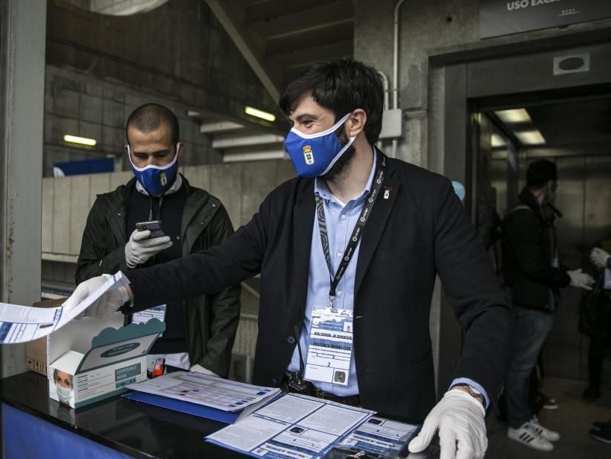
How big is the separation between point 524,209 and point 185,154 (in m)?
12.6

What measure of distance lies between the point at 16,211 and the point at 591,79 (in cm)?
327

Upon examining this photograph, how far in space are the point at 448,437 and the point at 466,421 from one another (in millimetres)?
67

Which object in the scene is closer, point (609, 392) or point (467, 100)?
point (467, 100)

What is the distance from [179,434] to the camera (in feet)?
3.79

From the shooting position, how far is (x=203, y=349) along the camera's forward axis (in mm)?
2275

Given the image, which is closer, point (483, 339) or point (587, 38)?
point (483, 339)

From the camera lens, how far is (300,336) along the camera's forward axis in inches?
65.4

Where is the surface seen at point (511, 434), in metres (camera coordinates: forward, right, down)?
(3.80, 1.56, 1.55)

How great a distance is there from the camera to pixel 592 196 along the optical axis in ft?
17.4

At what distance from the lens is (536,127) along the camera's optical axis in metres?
5.11

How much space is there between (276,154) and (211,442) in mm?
14481

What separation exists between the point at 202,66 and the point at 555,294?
591cm

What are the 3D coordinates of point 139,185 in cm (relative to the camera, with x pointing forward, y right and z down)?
(237, -81, -21)

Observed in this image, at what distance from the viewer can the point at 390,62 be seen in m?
3.62

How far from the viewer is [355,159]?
1.79 m

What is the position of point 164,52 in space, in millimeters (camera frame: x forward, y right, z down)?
(6910, -2004, -2503)

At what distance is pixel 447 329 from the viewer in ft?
12.1

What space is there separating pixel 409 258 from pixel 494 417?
3.27 m

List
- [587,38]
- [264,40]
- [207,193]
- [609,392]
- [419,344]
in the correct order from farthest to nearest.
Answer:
[264,40] > [609,392] > [587,38] > [207,193] > [419,344]

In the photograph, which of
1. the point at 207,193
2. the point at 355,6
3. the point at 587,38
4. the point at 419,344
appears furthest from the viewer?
the point at 355,6

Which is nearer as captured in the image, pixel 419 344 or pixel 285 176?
pixel 419 344

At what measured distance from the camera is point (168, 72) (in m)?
6.95
